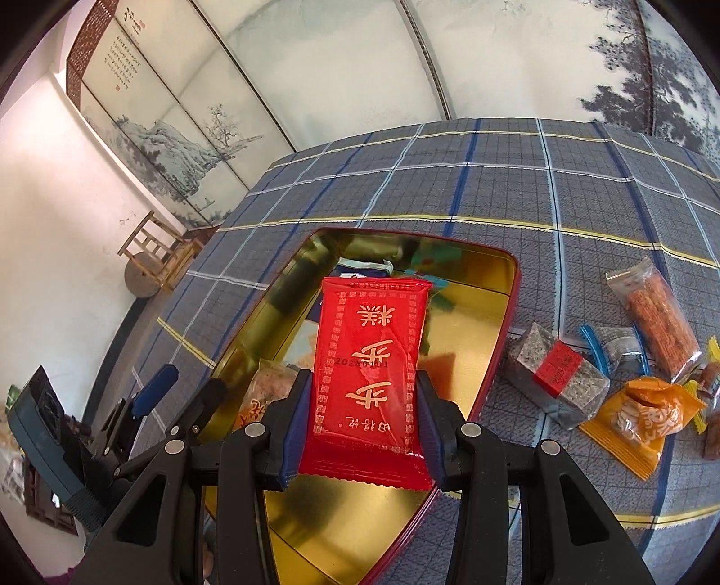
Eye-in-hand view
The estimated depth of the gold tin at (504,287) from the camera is 18.9 cm.
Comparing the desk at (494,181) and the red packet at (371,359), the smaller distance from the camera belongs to the red packet.
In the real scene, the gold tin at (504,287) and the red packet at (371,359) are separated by 13.1 cm, point to point.
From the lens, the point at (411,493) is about 14.3 cm away.
